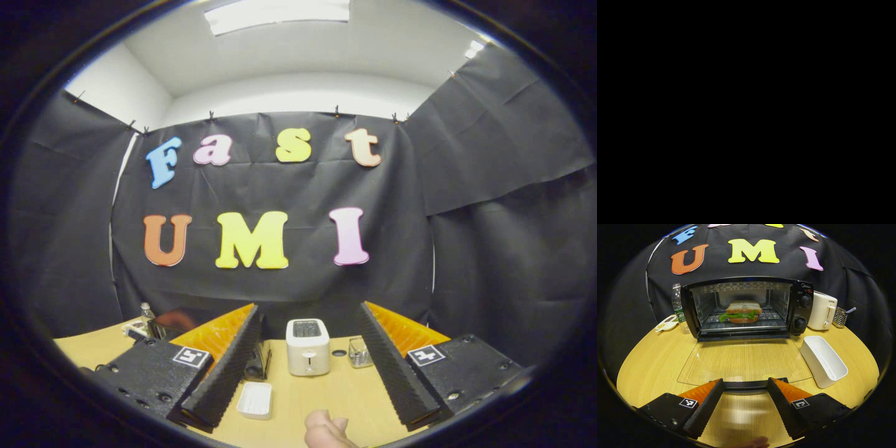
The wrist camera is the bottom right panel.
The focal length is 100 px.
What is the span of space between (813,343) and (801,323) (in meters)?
0.074

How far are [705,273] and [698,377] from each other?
2.115ft

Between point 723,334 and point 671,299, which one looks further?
point 671,299

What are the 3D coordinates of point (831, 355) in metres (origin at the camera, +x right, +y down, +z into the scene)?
(0.201, 0.051, 0.166)

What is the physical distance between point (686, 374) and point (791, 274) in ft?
2.500

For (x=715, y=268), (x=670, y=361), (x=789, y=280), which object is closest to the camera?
(x=789, y=280)

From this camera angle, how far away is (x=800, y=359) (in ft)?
0.677

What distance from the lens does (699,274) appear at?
47.1 centimetres

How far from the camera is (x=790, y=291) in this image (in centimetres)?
19.6

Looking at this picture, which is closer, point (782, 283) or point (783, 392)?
point (783, 392)

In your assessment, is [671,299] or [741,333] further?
[671,299]

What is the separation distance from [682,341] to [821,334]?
494 mm

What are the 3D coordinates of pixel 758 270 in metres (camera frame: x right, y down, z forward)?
(0.067, -0.455, 0.480)

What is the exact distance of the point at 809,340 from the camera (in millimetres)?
218

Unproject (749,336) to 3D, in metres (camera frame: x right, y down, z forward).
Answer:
(0.008, 0.002, 0.264)

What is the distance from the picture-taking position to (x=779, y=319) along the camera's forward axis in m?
0.284

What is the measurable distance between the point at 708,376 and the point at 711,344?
4.65 inches

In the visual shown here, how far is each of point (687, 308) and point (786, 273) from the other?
2.021ft

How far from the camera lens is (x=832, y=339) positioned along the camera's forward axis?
259 mm

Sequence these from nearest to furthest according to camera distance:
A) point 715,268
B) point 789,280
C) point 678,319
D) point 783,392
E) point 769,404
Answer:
point 783,392 < point 769,404 < point 789,280 < point 678,319 < point 715,268

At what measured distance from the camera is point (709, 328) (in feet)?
0.869

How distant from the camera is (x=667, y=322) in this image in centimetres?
39.0

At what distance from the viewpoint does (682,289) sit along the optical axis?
0.557ft
